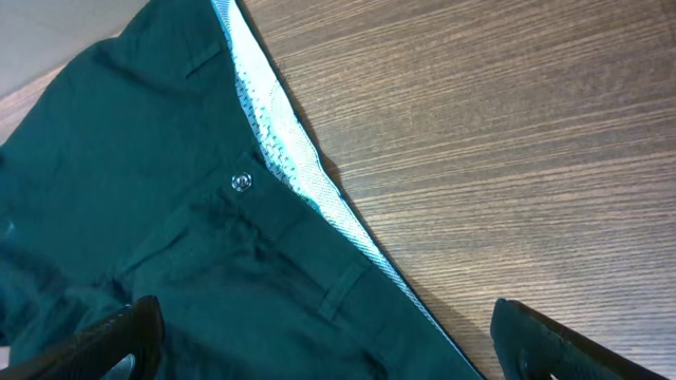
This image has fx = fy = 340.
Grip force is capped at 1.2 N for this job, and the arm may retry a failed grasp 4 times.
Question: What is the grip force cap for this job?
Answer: The grip force is capped at 1.2 N.

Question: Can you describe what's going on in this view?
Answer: A dark green piece of fabric, probably a garment, lies across the left side of a wood-grain surface. A pale, shiny patterned strip shows along its edge, and a round metallic fastener sits near the middle. Two black gripper fingertips reach in from the bottom of the picture.

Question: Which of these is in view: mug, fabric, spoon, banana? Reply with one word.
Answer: Fabric

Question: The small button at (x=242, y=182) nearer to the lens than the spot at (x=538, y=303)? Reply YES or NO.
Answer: NO

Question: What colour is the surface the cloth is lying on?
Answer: Brown with darker streaks

